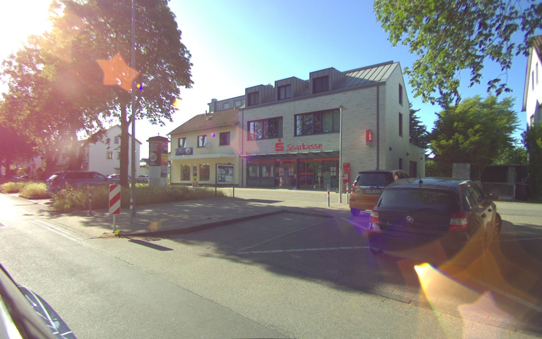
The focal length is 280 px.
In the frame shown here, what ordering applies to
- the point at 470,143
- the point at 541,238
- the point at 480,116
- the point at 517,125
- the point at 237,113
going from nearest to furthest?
the point at 541,238 < the point at 470,143 < the point at 480,116 < the point at 517,125 < the point at 237,113

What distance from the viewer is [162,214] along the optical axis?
10767mm

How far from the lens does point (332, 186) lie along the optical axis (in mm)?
22067

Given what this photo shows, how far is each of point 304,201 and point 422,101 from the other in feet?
24.1

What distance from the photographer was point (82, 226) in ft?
28.0

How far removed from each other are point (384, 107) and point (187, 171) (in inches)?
888

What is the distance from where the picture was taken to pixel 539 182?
15.7 m

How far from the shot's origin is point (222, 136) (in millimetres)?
29585

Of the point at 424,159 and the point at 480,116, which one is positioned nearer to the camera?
the point at 480,116

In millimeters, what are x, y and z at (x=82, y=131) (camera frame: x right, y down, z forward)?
(-12741, -2508, 19423)

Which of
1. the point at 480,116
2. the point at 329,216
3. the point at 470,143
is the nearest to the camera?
the point at 329,216

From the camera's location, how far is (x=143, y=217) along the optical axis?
1019cm

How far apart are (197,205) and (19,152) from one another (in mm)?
41599

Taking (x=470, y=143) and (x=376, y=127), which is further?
(x=376, y=127)

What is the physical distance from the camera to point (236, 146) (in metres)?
27.8

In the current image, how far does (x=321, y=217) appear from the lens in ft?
32.5

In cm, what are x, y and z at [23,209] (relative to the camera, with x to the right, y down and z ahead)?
(-1179, 191, 1367)

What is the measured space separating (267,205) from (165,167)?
10.6 m

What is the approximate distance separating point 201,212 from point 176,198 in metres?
4.23

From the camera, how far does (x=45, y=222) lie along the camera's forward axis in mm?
9585

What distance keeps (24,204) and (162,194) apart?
810 cm

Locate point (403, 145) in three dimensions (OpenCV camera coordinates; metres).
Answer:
(11.51, -1.85, 23.75)

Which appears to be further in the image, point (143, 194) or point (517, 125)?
point (517, 125)
